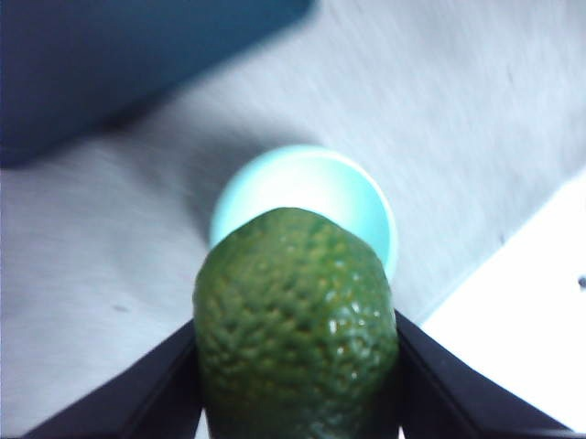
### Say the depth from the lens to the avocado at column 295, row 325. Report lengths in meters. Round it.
The depth is 0.08 m.

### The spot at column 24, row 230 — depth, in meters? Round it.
0.27 m or so.

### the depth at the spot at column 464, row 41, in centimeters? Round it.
Depth: 39 cm.

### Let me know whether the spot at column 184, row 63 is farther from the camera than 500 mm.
Nope

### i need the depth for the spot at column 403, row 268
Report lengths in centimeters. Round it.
It's 35 cm away.

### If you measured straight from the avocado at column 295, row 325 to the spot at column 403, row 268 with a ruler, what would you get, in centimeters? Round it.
Roughly 28 cm.

